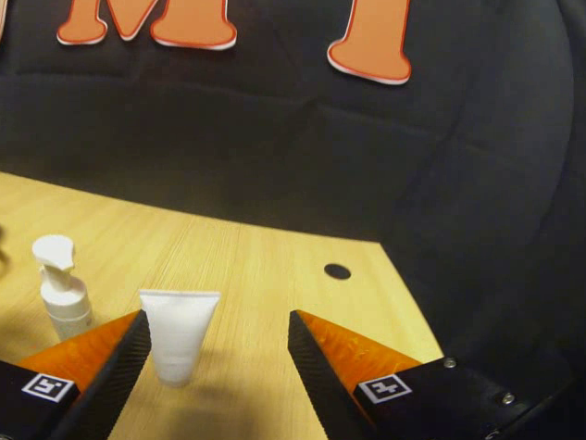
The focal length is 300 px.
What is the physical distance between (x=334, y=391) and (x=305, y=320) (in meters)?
0.057

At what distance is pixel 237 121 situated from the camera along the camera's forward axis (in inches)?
19.24

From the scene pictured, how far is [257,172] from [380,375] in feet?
1.648

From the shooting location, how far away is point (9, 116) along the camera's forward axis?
40.7 centimetres

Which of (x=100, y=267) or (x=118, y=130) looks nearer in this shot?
(x=100, y=267)

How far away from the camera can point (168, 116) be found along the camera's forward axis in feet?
1.534

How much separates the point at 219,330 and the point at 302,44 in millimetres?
507

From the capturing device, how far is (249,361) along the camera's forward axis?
327mm

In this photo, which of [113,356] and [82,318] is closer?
[113,356]

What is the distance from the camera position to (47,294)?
0.169 m

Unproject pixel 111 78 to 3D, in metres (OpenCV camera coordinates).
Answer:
(-0.316, -0.291, 0.404)

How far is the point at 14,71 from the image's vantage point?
34.4 centimetres

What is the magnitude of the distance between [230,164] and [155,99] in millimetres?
197

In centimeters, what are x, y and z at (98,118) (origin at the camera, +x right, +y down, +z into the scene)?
(-36.9, -22.2, 45.1)

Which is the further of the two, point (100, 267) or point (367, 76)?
point (367, 76)

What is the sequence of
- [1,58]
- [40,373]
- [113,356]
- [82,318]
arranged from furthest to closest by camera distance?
[1,58] > [82,318] > [113,356] > [40,373]

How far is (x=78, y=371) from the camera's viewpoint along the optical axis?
7.4 centimetres

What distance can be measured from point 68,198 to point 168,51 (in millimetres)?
432

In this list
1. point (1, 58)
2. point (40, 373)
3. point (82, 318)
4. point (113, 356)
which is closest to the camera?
point (40, 373)

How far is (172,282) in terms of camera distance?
0.417m

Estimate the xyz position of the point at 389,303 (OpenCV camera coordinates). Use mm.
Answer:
(176, 166, 490)

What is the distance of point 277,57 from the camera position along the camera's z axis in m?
0.424

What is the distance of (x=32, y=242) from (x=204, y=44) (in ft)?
1.634
